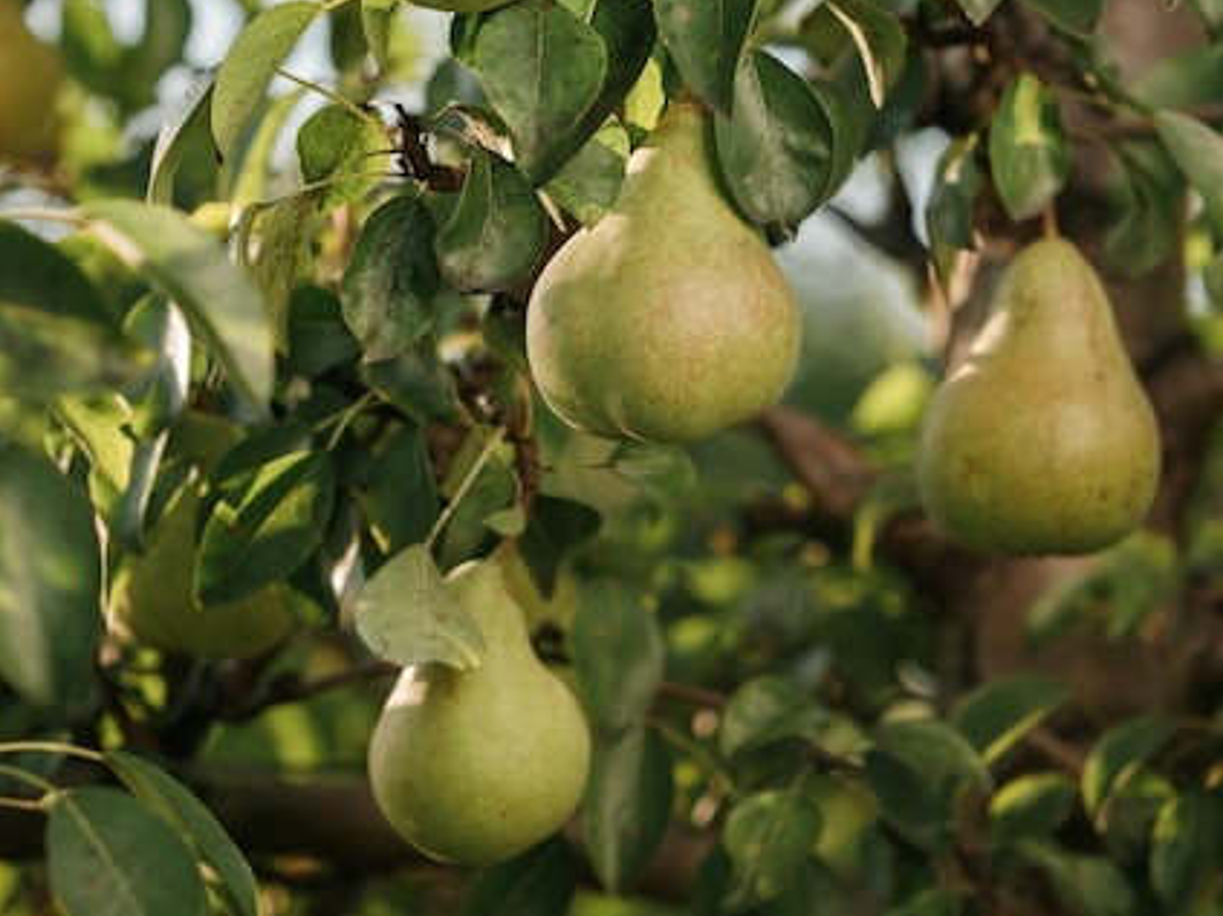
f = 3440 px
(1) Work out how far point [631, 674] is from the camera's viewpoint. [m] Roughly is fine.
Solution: Around 1.14 m
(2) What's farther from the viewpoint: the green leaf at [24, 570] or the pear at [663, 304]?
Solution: The pear
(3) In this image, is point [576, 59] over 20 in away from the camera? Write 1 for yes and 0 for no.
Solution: 1
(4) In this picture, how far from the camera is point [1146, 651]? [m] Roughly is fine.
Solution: Around 1.41 m
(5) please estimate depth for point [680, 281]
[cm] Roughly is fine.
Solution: Around 95 cm
